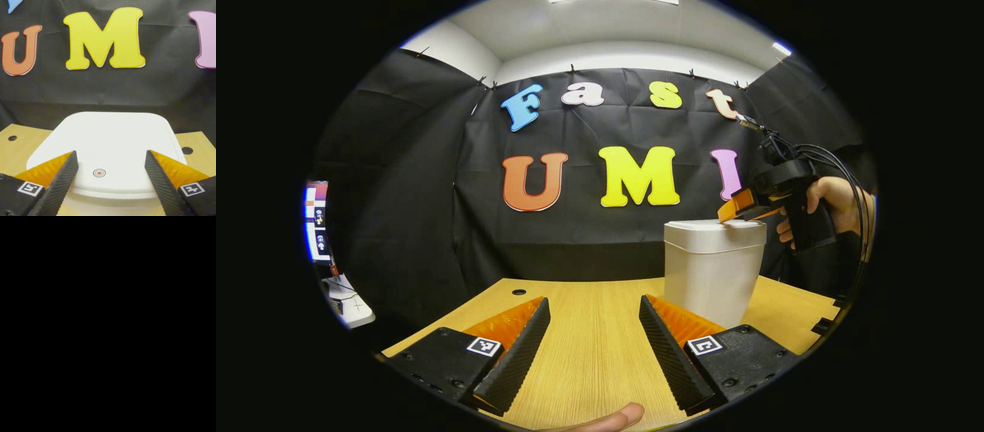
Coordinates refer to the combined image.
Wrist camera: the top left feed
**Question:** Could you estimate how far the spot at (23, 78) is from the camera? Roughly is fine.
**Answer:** 0.63 m

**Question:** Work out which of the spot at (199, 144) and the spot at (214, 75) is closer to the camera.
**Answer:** The spot at (214, 75)

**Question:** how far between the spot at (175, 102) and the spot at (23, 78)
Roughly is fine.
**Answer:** 0.75 m

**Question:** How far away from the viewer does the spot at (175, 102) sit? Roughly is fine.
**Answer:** 0.55 m

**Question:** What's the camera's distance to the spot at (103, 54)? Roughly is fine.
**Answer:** 0.53 m

